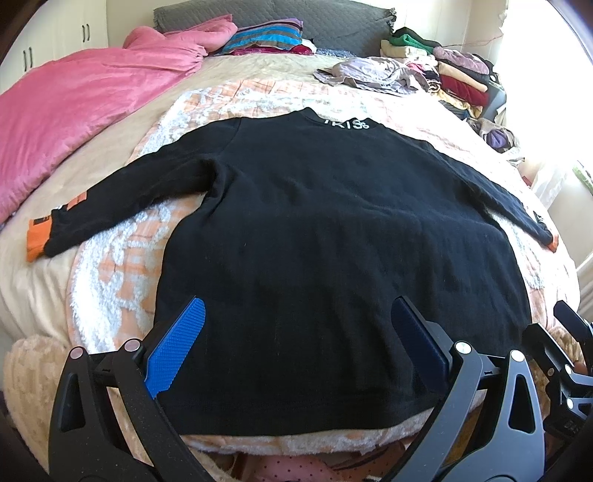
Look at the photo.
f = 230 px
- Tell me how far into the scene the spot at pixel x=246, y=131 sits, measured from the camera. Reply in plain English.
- 312 mm.
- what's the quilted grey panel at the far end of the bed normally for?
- Headboard, for leaning against
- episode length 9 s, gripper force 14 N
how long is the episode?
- 9 s
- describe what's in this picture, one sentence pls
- A black long-sleeved top with orange cuffs is spread out on a bed, with a pink cover, a stack of folded clothes and dark gripper fingers also in view.
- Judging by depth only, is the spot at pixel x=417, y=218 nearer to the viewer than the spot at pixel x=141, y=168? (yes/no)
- Yes
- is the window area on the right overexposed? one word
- Yes
